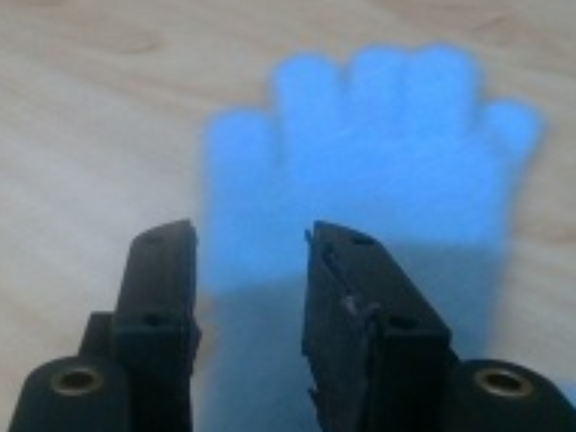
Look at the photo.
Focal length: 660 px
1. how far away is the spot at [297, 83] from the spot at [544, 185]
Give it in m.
About 0.072 m apart.
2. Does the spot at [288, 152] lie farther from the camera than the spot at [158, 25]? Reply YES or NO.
NO.
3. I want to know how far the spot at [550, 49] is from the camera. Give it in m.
Approximately 0.214 m.
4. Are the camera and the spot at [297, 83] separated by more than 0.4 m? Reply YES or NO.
NO.
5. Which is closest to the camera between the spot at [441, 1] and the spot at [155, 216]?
The spot at [155, 216] is closer to the camera.
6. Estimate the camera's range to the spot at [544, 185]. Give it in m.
0.187 m from the camera.
